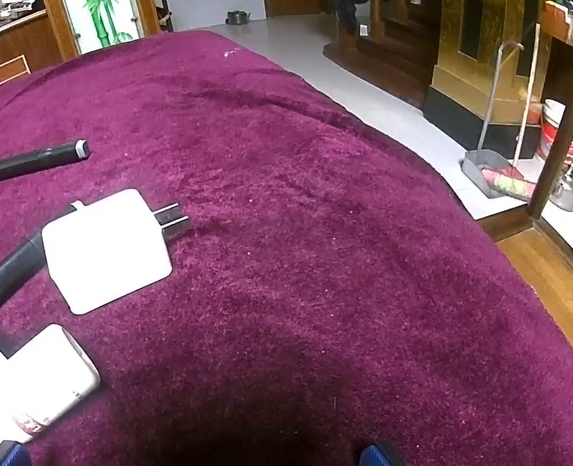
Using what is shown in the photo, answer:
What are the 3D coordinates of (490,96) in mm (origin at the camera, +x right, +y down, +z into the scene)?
(946, -661, 1567)

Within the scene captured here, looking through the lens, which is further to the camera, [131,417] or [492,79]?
[492,79]

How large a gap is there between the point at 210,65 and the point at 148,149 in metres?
0.18

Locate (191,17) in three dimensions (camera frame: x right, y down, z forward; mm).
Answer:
(-828, -2338, 3700)

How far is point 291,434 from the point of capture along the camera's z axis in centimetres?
11.3

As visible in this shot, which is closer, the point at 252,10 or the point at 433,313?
the point at 433,313

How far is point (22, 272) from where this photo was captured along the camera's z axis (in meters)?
0.16

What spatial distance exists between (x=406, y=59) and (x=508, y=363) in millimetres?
2677

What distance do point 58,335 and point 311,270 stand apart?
103mm

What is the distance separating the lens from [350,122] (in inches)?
10.29

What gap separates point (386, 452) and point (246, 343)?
2.55 inches

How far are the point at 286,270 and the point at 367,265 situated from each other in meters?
0.04

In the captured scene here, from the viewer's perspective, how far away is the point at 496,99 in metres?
1.58

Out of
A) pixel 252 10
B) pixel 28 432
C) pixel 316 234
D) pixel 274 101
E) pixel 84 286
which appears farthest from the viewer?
pixel 252 10

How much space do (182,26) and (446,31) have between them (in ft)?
9.47

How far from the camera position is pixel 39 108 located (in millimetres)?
368

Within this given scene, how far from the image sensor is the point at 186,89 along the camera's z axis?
344 mm

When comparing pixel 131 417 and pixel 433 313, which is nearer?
pixel 131 417

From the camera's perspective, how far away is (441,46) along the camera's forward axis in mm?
1810

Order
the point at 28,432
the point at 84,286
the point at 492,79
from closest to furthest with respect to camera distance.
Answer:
1. the point at 28,432
2. the point at 84,286
3. the point at 492,79

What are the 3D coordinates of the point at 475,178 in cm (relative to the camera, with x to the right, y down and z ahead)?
(83.9, -27.8, 160.7)

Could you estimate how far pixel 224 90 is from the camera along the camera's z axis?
0.33 metres

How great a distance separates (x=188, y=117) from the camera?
295 millimetres
